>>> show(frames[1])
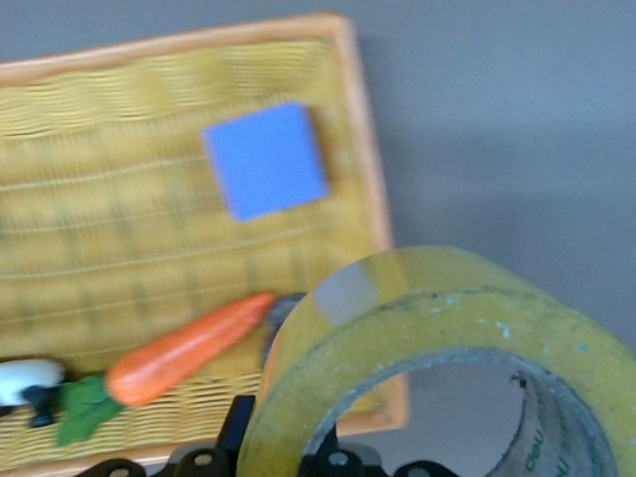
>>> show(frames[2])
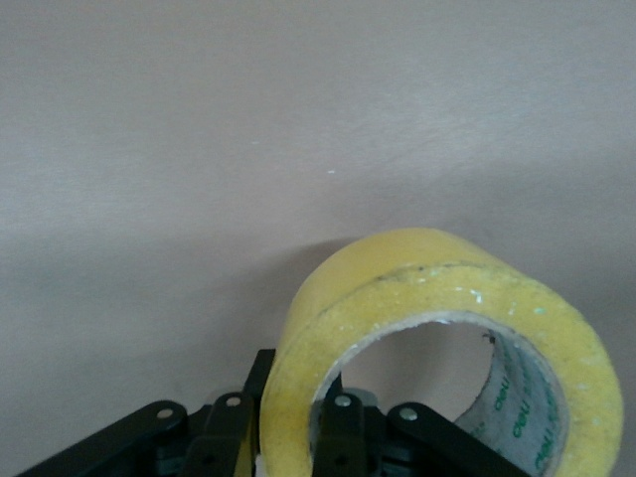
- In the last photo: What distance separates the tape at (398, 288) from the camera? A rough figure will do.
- ~11 centimetres.
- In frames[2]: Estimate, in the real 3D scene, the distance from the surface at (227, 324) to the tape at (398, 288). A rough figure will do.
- ~12 centimetres.
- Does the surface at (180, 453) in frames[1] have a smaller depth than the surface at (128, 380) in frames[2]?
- Yes.
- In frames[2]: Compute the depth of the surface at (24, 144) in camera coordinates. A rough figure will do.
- ~18 centimetres.
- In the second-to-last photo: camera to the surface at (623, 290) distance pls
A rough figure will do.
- ~40 centimetres.
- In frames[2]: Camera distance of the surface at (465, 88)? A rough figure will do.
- ~19 centimetres.
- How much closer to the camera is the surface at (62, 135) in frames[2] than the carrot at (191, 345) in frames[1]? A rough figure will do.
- 17 centimetres.
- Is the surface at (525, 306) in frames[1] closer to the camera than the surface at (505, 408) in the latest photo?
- Yes.
